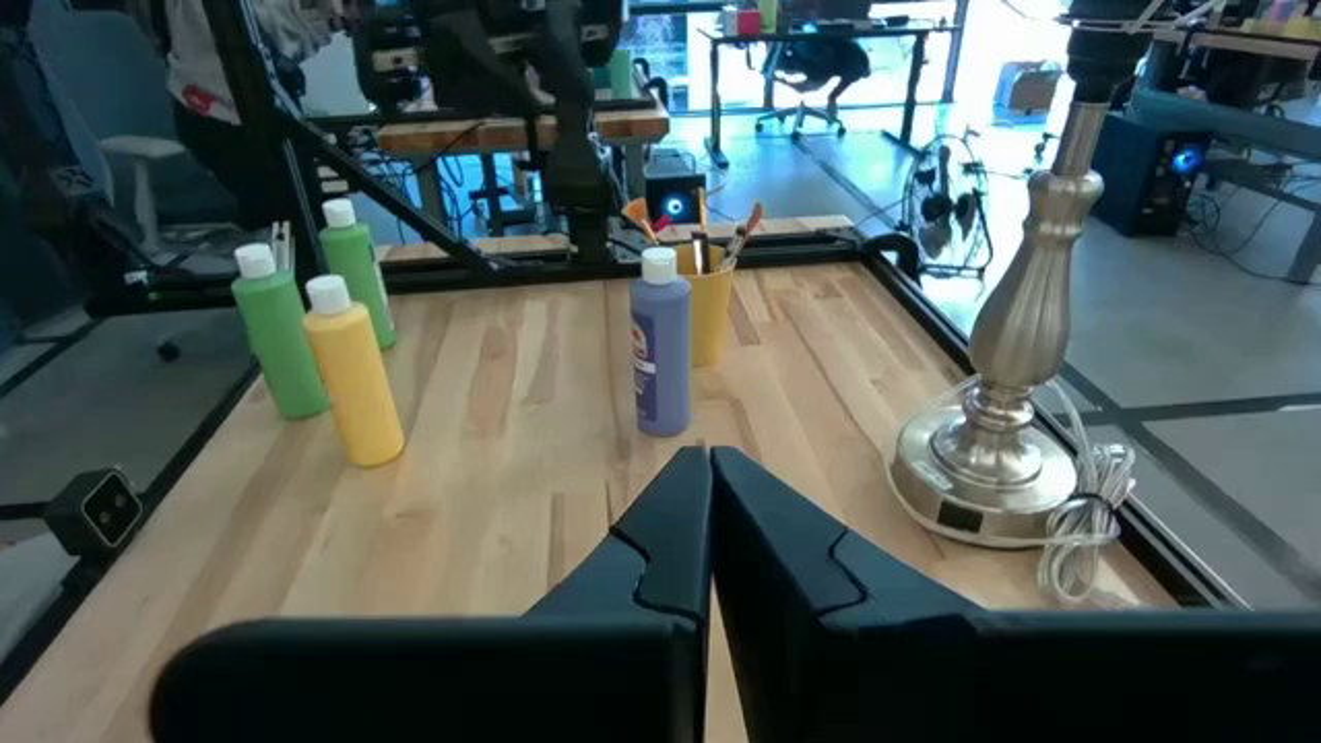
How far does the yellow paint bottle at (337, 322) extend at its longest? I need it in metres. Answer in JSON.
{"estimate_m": 0.165}
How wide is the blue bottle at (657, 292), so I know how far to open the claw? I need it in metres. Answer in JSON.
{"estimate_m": 0.046}
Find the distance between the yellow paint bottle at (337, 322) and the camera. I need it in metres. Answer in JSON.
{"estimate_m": 0.502}
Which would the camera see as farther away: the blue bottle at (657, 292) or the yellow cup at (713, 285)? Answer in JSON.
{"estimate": "yellow cup"}
